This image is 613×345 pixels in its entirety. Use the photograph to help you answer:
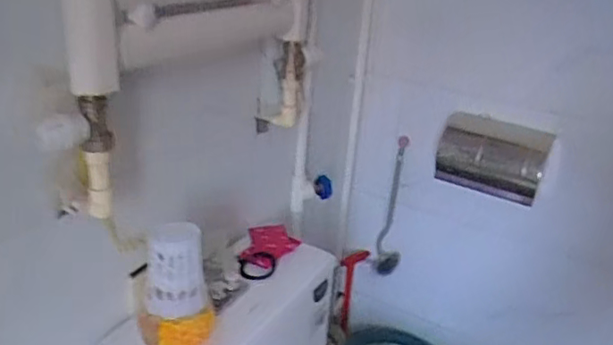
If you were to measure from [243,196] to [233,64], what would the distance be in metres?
0.283

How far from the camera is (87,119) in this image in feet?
1.968

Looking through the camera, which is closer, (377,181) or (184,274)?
(184,274)

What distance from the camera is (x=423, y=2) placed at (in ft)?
3.851

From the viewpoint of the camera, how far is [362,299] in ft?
4.701

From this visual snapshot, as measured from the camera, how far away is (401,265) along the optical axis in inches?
55.84

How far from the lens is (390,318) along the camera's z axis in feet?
4.760

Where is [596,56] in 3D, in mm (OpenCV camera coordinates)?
(577, -230, 1129)

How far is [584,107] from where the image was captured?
1167mm

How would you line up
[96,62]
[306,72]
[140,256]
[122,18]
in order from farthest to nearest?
[306,72] → [140,256] → [96,62] → [122,18]

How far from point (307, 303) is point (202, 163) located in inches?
11.78

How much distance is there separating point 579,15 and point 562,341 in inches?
29.63

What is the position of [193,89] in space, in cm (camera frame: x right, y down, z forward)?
(-15.9, -11.6, 79.8)

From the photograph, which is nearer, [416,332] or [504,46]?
[504,46]

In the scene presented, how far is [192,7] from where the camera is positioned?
685 mm

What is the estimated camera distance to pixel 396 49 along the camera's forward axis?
3.923 ft

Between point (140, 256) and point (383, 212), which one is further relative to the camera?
point (383, 212)

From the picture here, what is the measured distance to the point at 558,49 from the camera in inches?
45.28

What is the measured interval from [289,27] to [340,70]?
22.1cm

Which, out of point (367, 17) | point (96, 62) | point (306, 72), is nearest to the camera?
point (96, 62)

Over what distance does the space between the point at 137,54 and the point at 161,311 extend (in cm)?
31.6

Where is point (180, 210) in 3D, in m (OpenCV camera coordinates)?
(-0.211, 0.064, 0.954)

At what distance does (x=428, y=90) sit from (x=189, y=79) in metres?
0.671
